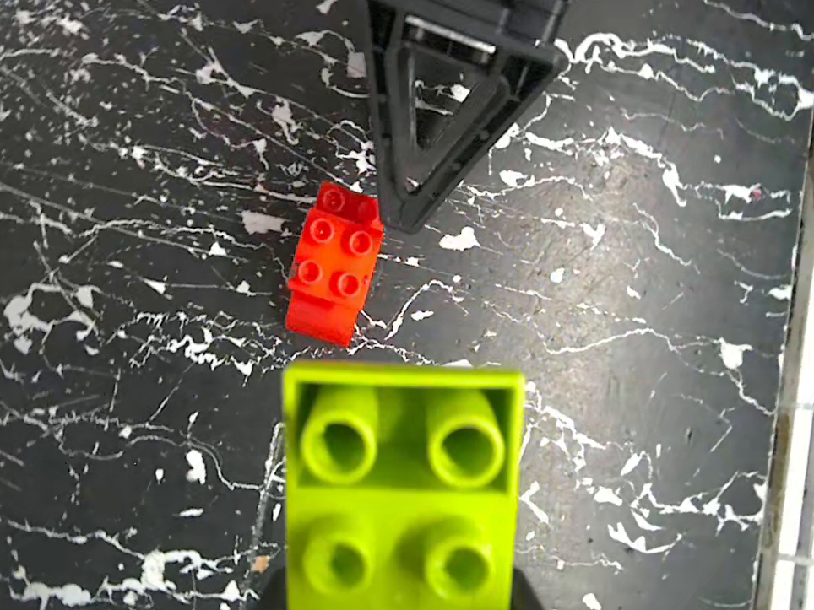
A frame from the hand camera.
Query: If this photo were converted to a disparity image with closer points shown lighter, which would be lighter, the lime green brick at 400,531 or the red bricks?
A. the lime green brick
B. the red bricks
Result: A. the lime green brick
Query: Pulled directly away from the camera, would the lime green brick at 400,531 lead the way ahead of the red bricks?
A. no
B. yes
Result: A. no
